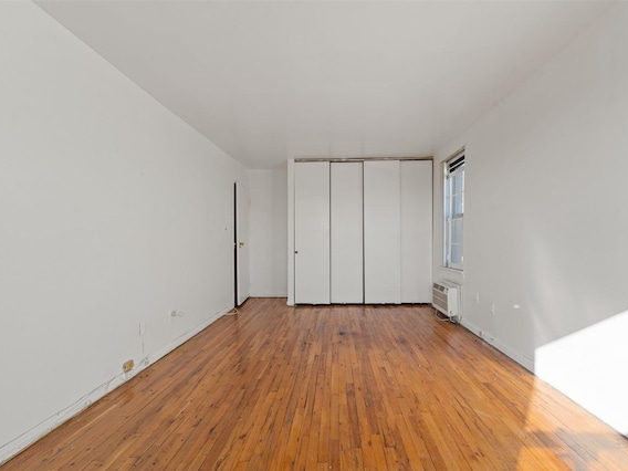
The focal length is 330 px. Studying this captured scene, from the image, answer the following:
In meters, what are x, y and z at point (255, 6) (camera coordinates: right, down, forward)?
(-0.34, -1.36, 1.95)

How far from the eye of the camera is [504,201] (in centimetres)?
323

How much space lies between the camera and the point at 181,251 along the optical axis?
3.82 meters

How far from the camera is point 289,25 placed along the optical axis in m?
2.13

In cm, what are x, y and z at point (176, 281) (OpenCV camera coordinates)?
(-152, 51, 367)

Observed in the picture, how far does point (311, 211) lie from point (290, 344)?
269 cm

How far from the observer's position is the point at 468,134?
4152mm

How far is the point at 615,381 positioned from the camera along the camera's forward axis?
75.2 inches

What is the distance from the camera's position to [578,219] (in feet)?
7.34

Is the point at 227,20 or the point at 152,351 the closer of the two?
the point at 227,20

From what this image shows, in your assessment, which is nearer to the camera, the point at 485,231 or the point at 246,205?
the point at 485,231

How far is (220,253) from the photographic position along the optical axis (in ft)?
16.5

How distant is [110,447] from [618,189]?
10.9ft

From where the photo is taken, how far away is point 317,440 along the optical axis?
6.21 feet

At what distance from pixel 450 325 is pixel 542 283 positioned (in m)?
1.90

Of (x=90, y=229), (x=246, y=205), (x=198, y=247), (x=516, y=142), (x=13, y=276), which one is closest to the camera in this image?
(x=13, y=276)

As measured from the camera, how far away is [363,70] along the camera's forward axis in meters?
2.67

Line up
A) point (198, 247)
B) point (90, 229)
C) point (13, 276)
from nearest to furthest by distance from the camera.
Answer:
point (13, 276) < point (90, 229) < point (198, 247)

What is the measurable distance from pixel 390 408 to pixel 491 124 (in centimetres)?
306

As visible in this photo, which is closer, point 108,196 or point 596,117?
point 596,117

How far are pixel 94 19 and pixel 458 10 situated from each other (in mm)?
2261

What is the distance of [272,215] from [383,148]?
8.62 feet

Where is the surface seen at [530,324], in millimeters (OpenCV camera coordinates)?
(1865, 768, 2777)
